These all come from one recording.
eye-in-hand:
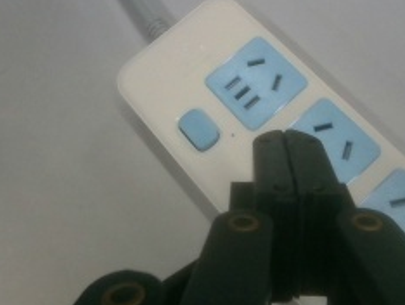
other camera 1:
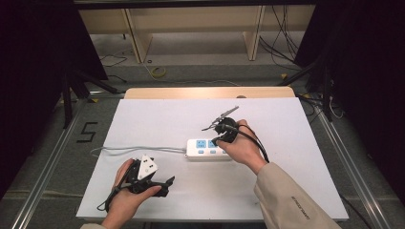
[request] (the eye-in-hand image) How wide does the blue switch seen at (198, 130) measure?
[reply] 1.9 centimetres
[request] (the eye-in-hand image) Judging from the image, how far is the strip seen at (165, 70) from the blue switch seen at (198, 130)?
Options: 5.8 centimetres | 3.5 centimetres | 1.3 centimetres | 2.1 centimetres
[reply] 3.5 centimetres
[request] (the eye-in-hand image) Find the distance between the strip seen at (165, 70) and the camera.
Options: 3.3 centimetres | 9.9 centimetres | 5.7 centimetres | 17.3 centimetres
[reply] 17.3 centimetres
